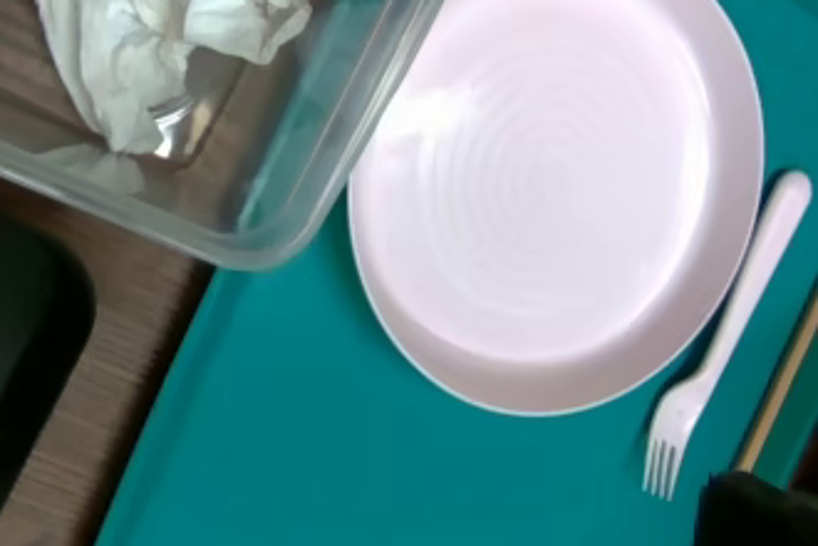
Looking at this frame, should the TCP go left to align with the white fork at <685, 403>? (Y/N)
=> N
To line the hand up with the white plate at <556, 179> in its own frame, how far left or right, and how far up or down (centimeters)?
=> Right: 9.8 cm, down: 5.9 cm
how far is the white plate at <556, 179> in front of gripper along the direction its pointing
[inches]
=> Roughly 9.1 in
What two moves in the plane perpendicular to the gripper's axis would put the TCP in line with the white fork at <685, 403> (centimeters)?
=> Right: 16.8 cm, down: 16.3 cm
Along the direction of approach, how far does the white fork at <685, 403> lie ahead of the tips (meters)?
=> Roughly 0.218 m
